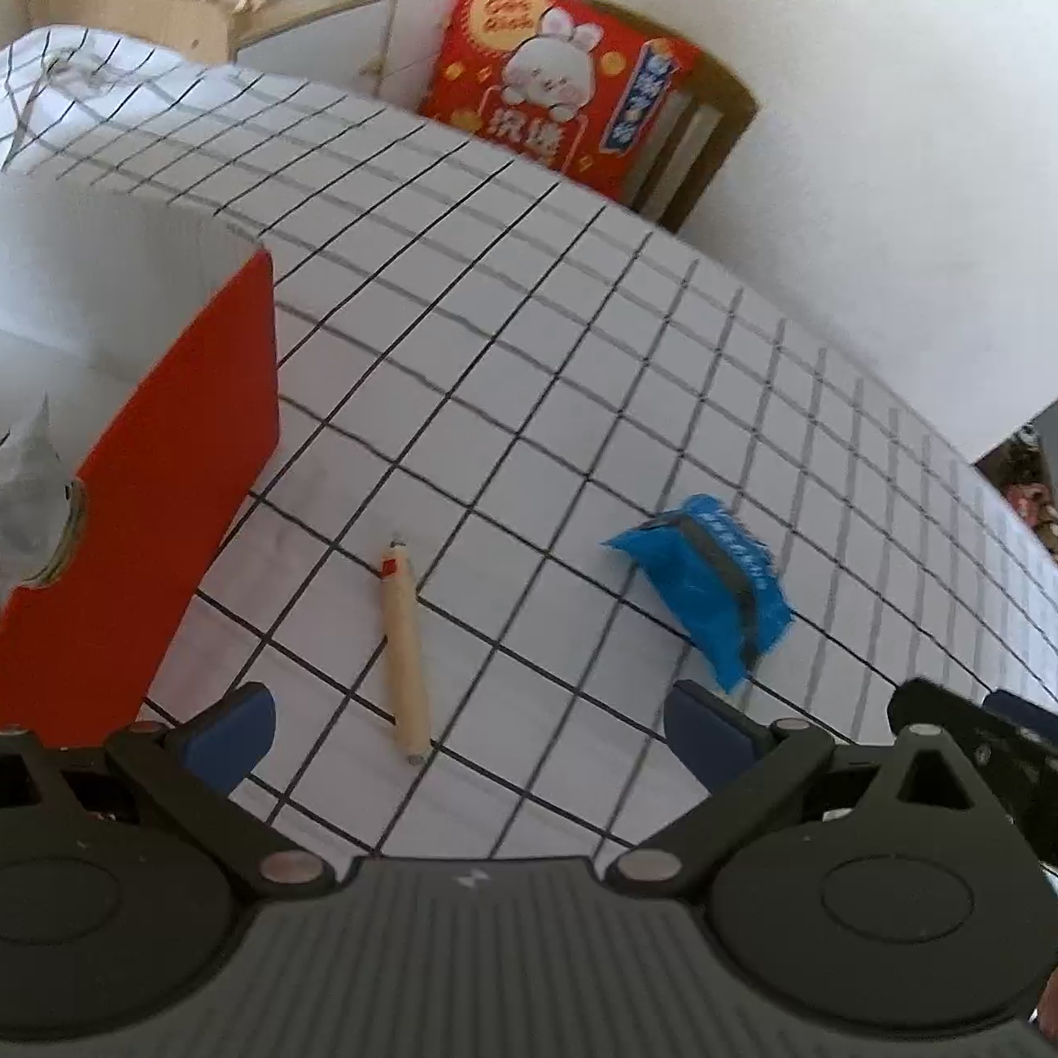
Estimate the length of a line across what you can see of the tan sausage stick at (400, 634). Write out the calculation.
Real size ~ 8.4 cm
Endpoints: (391, 543), (415, 764)
Size in the image = sqrt((415 - 391)**2 + (764 - 543)**2) = 222 px
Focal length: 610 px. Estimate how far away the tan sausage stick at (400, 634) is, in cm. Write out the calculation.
Distance from the camera = focal length * real size / size in the image = 610 * 8.4 / 222 = 23.1 cm
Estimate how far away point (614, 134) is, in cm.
72.4
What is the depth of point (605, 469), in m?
0.28
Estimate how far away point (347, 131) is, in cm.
36.3
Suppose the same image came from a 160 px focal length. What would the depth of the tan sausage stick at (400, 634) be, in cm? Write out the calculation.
Distance from the camera = focal length * real size / size in the image = 160 * 8.4 / 222 = 6.1 cm
